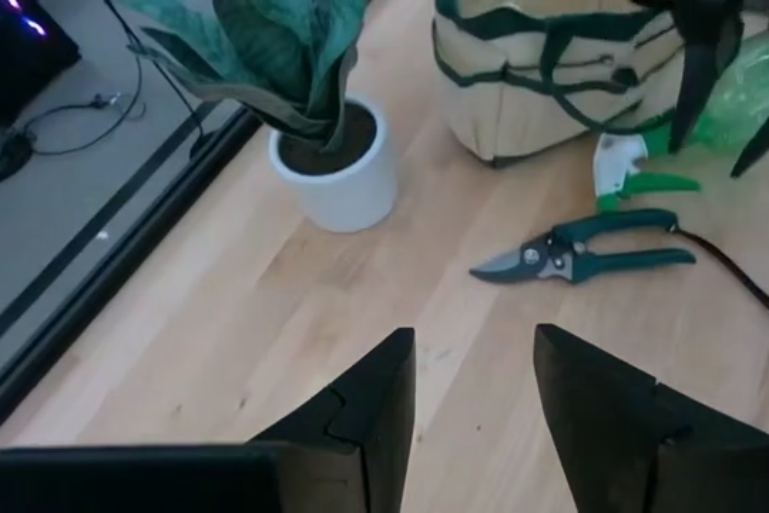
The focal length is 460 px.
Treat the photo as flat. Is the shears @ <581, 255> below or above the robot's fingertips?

above

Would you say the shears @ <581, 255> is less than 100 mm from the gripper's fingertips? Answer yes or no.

no

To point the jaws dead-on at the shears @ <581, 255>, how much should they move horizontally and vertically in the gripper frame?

107 mm to the right; 62 mm down

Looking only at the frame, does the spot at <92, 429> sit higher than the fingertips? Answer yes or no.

no

